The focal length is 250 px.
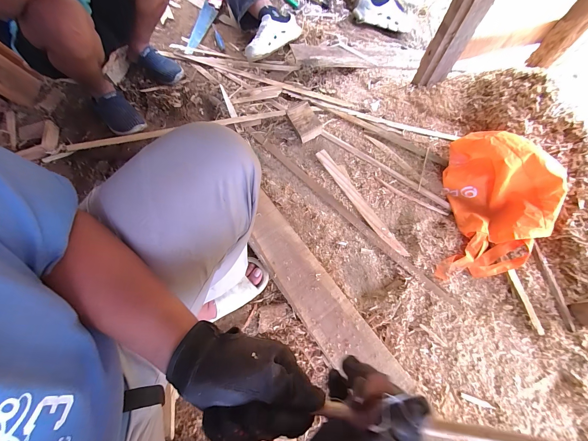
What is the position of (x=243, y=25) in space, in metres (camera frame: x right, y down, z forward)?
(-0.231, -0.895, 1.164)

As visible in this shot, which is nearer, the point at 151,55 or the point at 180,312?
the point at 180,312

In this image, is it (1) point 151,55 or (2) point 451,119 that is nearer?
(2) point 451,119

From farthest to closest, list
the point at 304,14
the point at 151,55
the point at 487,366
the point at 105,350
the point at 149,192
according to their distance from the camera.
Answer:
1. the point at 304,14
2. the point at 151,55
3. the point at 487,366
4. the point at 149,192
5. the point at 105,350

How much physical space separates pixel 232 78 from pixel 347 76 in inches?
17.96

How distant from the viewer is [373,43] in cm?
110.1

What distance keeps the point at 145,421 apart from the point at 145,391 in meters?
0.068

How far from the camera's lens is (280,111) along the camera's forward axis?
0.921 meters

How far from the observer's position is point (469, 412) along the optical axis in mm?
573

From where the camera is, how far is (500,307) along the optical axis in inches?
26.09

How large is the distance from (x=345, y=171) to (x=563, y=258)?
0.614 m

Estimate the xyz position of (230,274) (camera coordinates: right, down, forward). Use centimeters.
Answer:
(-14.3, 12.0, 56.8)

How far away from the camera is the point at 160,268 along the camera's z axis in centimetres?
32.1

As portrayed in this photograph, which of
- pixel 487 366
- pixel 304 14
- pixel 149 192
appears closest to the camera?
pixel 149 192

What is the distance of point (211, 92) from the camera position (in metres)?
0.979

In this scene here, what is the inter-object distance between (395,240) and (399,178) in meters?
0.219

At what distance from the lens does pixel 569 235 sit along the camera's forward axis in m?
0.647

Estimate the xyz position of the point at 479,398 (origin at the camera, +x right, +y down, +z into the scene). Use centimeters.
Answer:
(42.8, 41.0, 58.5)

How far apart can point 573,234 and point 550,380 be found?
360mm

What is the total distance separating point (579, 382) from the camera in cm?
57.8

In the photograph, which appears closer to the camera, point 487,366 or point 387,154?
point 487,366

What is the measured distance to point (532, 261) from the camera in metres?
0.679

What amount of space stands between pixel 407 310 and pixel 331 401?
492 mm
